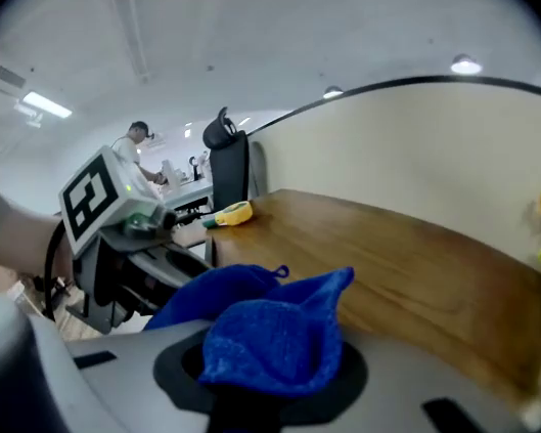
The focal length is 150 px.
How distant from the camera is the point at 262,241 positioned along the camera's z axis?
295mm

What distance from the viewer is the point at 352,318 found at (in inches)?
4.85

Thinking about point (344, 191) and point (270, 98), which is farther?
point (270, 98)

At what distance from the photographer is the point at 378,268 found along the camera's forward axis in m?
0.171

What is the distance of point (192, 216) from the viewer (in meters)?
1.072

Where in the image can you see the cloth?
[274, 331]

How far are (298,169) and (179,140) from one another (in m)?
4.988

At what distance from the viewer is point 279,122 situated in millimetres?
529

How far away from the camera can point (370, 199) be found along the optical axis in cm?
33.8

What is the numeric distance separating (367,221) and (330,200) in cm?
15.0

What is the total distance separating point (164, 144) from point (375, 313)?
550.2 cm

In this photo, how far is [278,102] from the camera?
3.679 m

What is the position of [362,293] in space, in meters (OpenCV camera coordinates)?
(0.105, 0.084, 0.146)

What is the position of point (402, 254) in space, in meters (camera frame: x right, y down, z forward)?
(0.192, 0.050, 0.182)

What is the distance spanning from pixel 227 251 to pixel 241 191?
442mm

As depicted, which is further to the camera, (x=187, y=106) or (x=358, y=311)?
(x=187, y=106)

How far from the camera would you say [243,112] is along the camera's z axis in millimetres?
3527

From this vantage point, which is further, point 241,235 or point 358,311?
point 241,235
